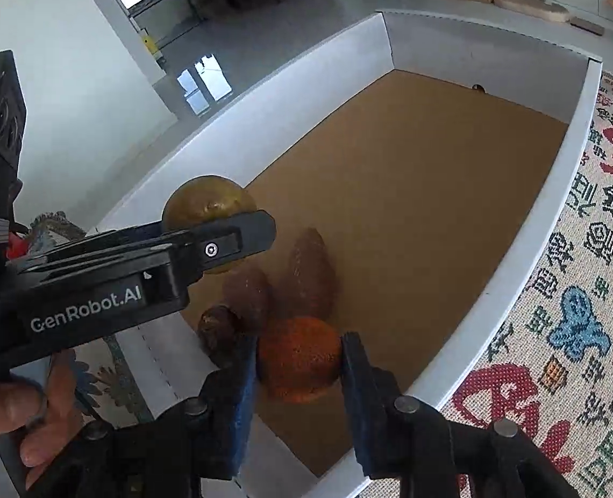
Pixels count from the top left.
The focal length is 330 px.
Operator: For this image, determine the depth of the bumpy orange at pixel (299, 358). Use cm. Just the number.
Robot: 10.9
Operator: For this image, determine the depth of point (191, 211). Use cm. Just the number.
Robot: 14.3
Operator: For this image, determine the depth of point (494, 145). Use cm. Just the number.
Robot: 29.2
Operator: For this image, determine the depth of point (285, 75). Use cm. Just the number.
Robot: 32.2
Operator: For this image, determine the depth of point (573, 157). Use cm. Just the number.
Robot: 15.1
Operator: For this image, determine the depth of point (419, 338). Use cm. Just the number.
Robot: 21.9
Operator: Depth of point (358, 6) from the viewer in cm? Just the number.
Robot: 230.6
